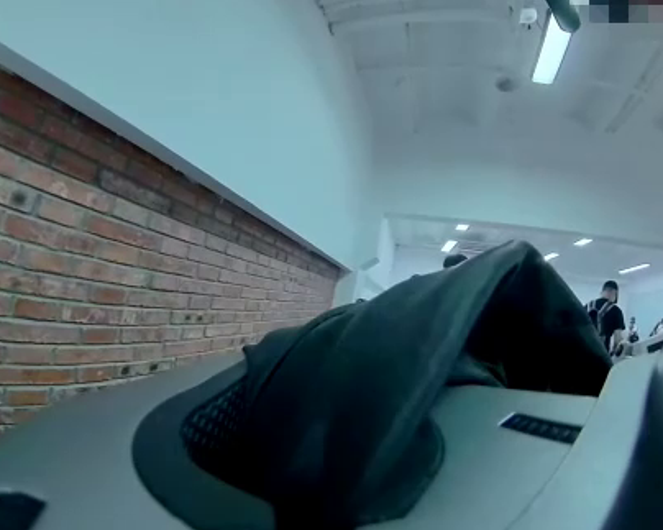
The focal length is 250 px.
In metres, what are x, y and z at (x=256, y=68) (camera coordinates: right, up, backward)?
(-0.233, 0.693, -0.674)

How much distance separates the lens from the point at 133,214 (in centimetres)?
51.0

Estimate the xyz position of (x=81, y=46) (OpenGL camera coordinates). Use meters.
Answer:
(-0.442, 0.399, -0.193)

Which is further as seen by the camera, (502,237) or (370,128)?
(502,237)

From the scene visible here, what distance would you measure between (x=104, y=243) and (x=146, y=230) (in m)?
0.131

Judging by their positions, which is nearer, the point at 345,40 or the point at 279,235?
the point at 279,235

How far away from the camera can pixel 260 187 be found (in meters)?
0.850

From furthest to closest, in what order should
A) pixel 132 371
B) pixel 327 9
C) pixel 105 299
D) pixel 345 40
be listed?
pixel 345 40 → pixel 327 9 → pixel 132 371 → pixel 105 299

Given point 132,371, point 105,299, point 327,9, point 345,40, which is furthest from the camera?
point 345,40

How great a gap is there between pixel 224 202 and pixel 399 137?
257.0 cm

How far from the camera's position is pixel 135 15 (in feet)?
0.842

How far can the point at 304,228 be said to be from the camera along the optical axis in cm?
129.2

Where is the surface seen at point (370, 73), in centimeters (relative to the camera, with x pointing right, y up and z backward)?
(42.0, 165.4, -181.8)

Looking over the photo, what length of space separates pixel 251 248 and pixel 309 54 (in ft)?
3.410

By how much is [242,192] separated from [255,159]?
137 millimetres

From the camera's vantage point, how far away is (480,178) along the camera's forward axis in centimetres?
250.1

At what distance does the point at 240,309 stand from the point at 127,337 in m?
0.549

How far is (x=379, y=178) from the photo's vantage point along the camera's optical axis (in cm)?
274.4

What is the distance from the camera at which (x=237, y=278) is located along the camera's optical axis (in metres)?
1.012

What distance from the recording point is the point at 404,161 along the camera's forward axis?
2.697 meters

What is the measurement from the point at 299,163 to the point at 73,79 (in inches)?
37.75

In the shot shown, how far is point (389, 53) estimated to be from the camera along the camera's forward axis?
1.590 m
